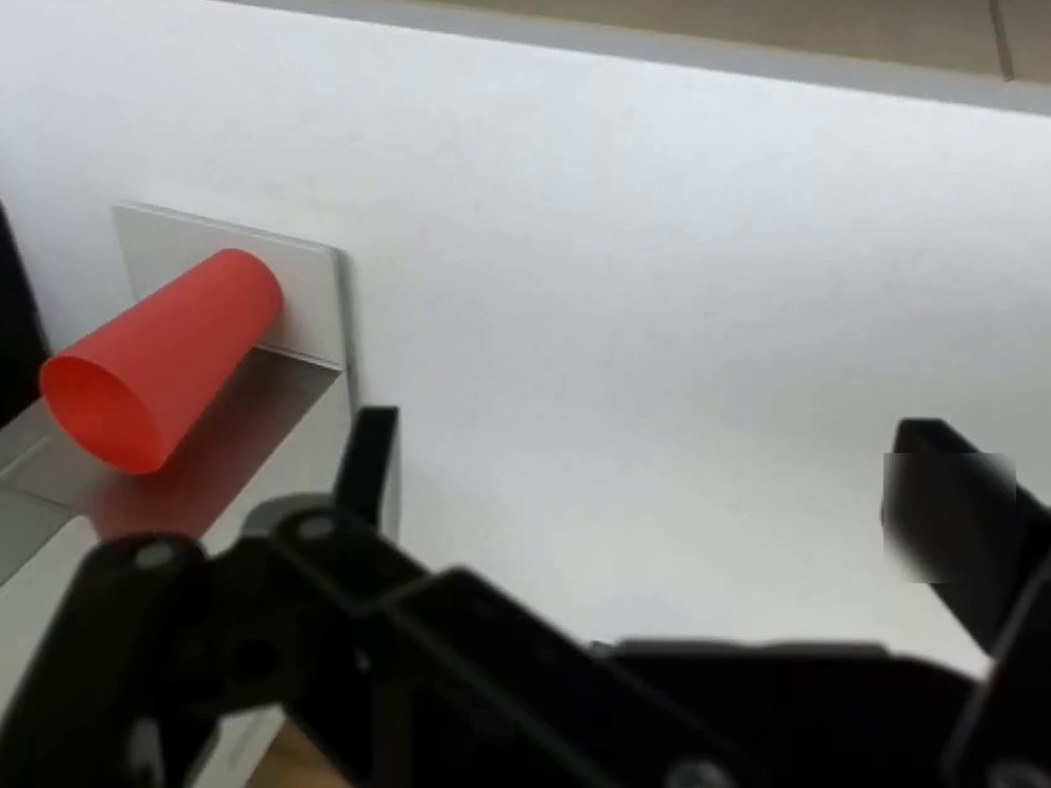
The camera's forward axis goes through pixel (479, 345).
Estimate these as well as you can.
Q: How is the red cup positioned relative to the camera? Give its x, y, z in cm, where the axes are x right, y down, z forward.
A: (-19.2, 2.2, 50.3)
